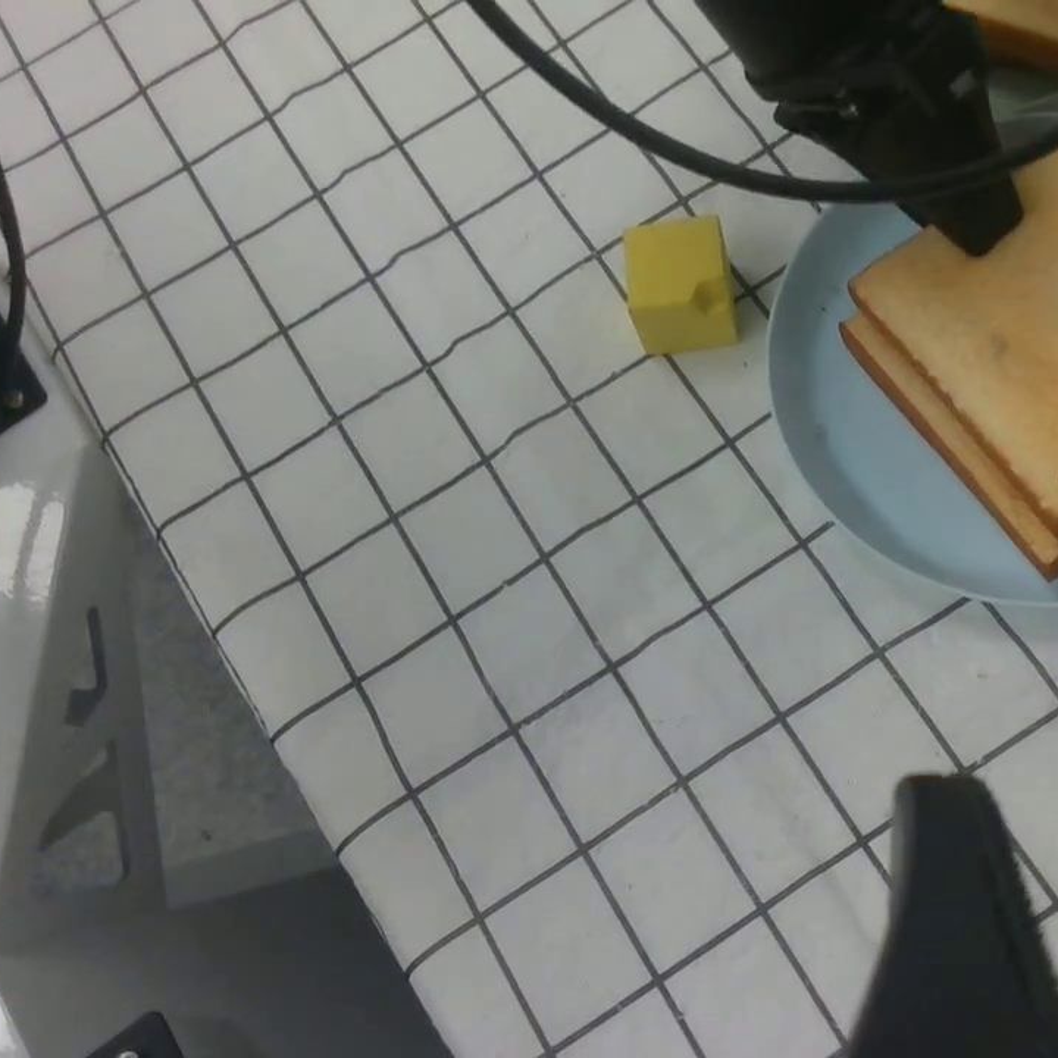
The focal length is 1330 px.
[INFO] grip width for the yellow cube: 3.7 centimeters.
